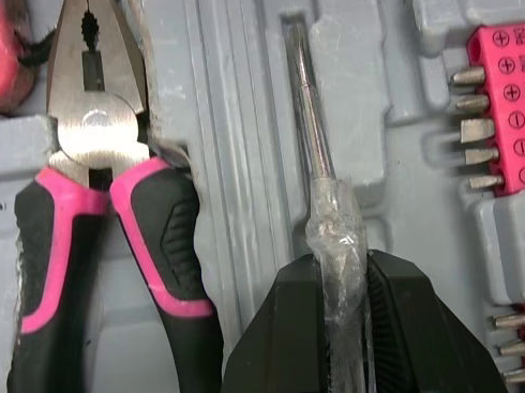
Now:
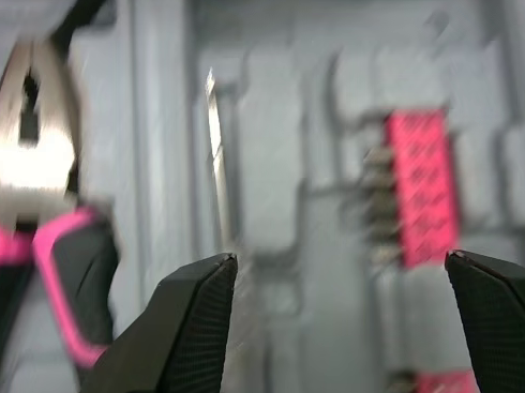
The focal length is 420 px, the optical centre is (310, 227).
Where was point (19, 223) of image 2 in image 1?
[92, 178]
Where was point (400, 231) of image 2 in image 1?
[496, 157]
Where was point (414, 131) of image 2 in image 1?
[504, 45]
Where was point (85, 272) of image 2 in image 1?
[167, 222]
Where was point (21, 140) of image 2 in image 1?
[85, 88]
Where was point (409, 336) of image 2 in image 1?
[518, 267]
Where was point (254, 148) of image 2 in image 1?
[333, 77]
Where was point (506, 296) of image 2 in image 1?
on the gripper
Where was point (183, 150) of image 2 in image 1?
[258, 84]
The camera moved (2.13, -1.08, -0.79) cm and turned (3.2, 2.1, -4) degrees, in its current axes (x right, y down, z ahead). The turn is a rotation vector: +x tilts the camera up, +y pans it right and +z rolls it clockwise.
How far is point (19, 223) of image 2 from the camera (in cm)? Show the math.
Same point in image 1: (92, 178)
Lens distortion: small
With the camera's turn undone = (92, 178) rotated by (-3.2, -2.1, 4) degrees = (77, 185)
Parallax in x = 77 - 19 = 58 px
Pixels from centre = 77 - 310 = -233 px
Depth = (focal length · move right - pixels from centre · move ahead) / parallax = (420 · 2.13 - (-233) · (-0.79)) / 58 = (894.6 - 184.07) / 58 = 710.53 / 58 = 12.3 cm
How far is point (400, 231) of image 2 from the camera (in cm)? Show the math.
Same point in image 1: (496, 157)
Lens distortion: small
With the camera's turn undone = (496, 157) rotated by (-3.2, -2.1, 4) degrees = (480, 194)
Parallax in x = 480 - 400 = 80 px
Pixels from centre = 480 - 310 = 170 px
Depth = (focal length · move right - pixels from centre · move ahead) / parallax = (420 · 2.13 - 170 · (-0.79)) / 80 = (894.6 - (-134.3)) / 80 = 1028.9 / 80 = 12.9 cm
